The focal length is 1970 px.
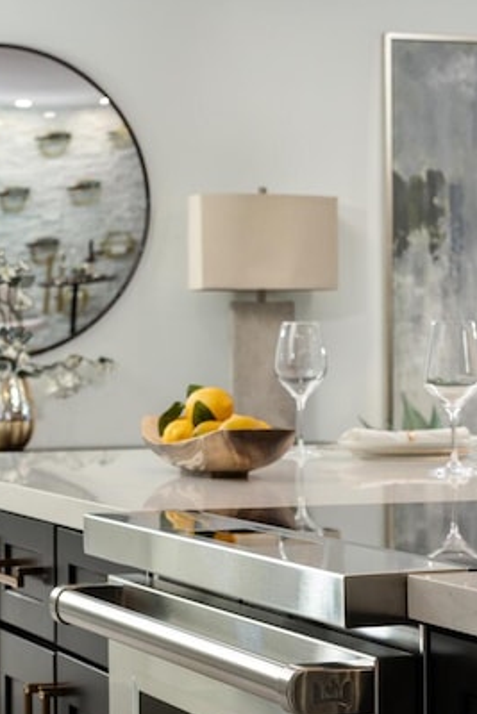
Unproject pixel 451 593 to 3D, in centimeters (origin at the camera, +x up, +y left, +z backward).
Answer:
(-20, -18, -170)

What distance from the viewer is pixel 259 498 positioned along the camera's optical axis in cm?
272

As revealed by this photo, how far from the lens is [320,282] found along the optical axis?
6.16m

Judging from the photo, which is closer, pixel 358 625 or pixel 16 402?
pixel 358 625

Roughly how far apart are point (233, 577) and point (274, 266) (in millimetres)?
4114

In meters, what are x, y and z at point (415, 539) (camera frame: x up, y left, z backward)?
(-0.19, -0.18, -2.05)

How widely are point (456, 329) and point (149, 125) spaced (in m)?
3.97

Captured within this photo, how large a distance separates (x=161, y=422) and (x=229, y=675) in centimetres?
148

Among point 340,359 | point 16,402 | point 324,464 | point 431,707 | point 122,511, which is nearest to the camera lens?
point 431,707

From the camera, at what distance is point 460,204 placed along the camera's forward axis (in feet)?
21.9

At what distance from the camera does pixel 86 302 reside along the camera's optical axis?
6.36 m

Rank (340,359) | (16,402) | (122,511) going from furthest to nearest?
(340,359) → (16,402) → (122,511)

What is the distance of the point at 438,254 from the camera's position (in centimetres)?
666

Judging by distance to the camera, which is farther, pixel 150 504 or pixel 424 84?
pixel 424 84

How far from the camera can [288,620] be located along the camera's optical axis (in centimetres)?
204

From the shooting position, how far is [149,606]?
89.2 inches

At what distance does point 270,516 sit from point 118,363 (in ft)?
13.2

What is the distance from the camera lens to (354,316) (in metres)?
6.64

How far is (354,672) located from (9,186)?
4645 millimetres

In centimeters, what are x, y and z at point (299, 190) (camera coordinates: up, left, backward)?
(56, -20, -660)

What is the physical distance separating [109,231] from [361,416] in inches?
41.7

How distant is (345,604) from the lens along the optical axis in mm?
1787
